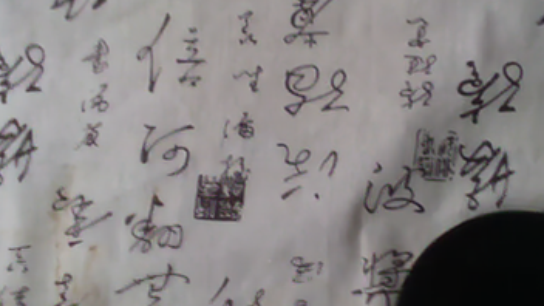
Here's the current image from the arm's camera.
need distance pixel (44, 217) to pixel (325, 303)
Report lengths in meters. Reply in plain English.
Roughly 0.185 metres.
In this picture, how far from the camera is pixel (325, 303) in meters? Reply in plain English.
About 0.415 metres from the camera.
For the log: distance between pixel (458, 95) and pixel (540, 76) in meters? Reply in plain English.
That's roughly 0.051 metres.
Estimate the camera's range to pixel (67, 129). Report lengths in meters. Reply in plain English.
Close to 0.455 metres.
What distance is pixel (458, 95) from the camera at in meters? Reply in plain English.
About 0.411 metres from the camera.
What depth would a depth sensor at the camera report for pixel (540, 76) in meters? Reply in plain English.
The depth is 0.412 metres.
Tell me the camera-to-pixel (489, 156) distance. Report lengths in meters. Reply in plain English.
Approximately 0.416 metres.
